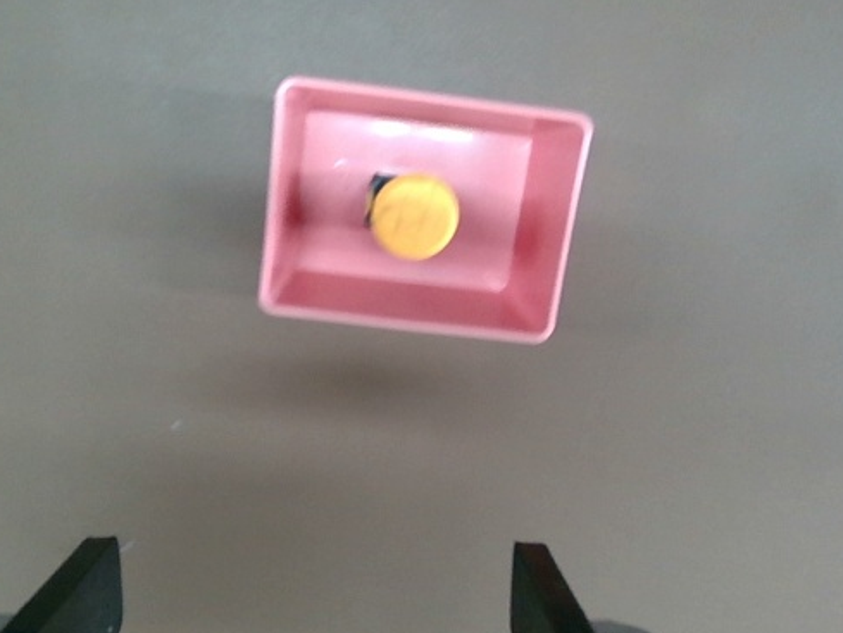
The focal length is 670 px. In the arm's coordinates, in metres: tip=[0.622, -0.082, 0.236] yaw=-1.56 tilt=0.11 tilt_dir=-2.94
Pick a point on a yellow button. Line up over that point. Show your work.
Yellow button: pixel (414, 211)
Where the gripper would land: (335, 326)
Offset right in the image ≈ 0.038 m
Offset up in the image ≈ 0.074 m
Image right, in the arm's axes = (cos(yaw), sin(yaw)) = (cos(-1.56), sin(-1.56)) = (0.011, -1.000)
Image up, in the arm's axes = (-sin(yaw), cos(yaw)) = (1.000, 0.011)
Move = offset right × image right + offset up × image up = 0.038 × (0.011, -1.000) + 0.074 × (1.000, 0.011) = (0.074, -0.037) m
New position = tip + move = (0.622, -0.082) + (0.074, -0.037) = (0.696, -0.119) m
Length of the move = √(0.074² + (-0.037)²) = 0.083 m
Lined up before the move (within 0.02 m)? 0.083 ≥ 0.02, so no
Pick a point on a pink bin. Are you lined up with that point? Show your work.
Pink bin: pixel (509, 159)
Where the gripper would land: (335, 326)
Offset right in the image ≈ 0.099 m
Offset up in the image ≈ 0.097 m
Image right, in the arm's axes = (cos(yaw), sin(yaw)) = (cos(-1.56), sin(-1.56)) = (0.011, -1.000)
Image up, in the arm's axes = (-sin(yaw), cos(yaw)) = (1.000, 0.011)
Move = offset right × image right + offset up × image up = 0.099 × (0.011, -1.000) + 0.097 × (1.000, 0.011) = (0.098, -0.098) m
New position = tip + move = (0.622, -0.082) + (0.098, -0.098) = (0.720, -0.180) m
Length of the move = √(0.098² + (-0.098)²) = 0.139 m
Lined up (within 0.02 m)? 0.139 ≥ 0.02, so no
